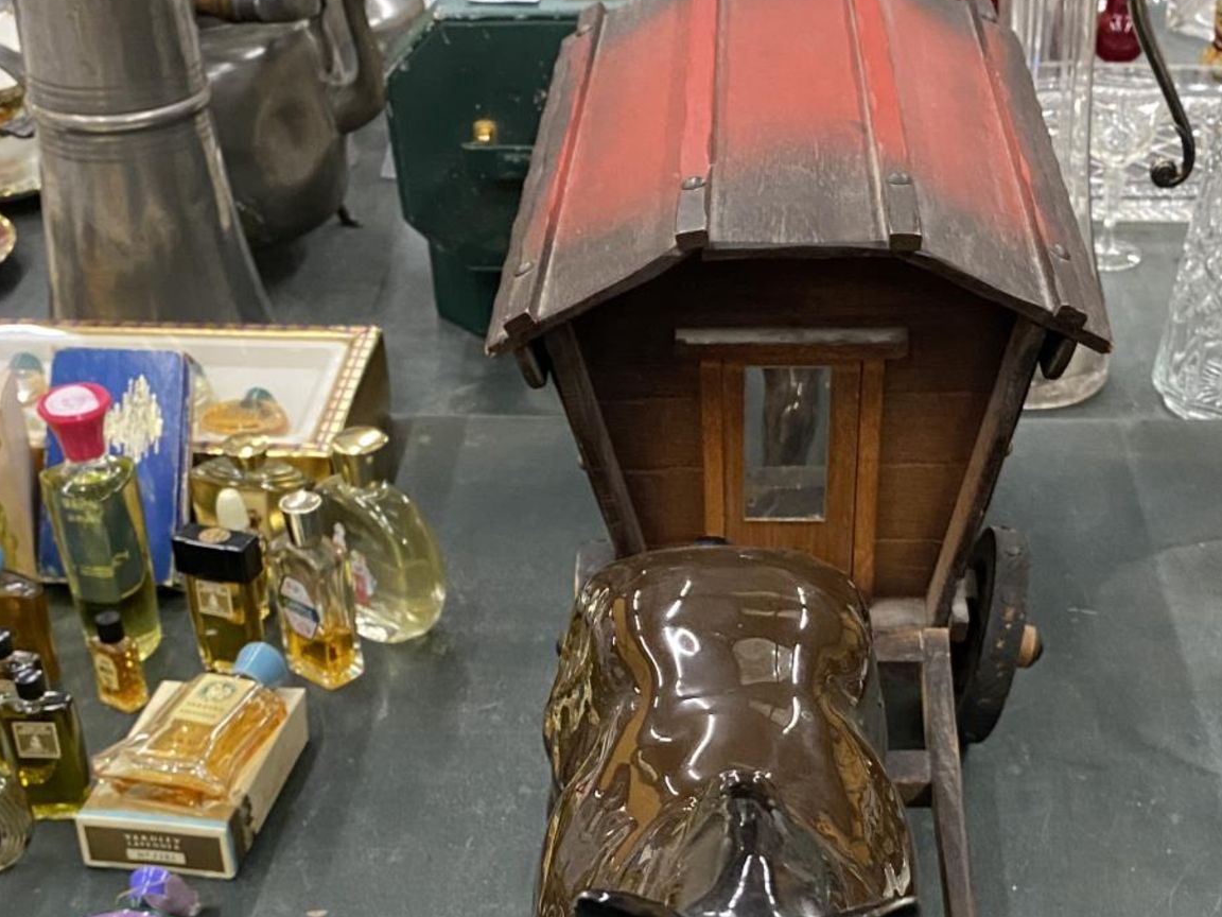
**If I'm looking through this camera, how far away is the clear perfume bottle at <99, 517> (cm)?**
Estimated at 96.4cm.

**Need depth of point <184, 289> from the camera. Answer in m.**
Depth: 1.112m.

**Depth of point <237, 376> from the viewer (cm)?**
Approximately 107.9cm.

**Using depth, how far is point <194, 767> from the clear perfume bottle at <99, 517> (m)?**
Just about 0.105m.

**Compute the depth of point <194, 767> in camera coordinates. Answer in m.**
0.920m from the camera.

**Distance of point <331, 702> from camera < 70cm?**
No

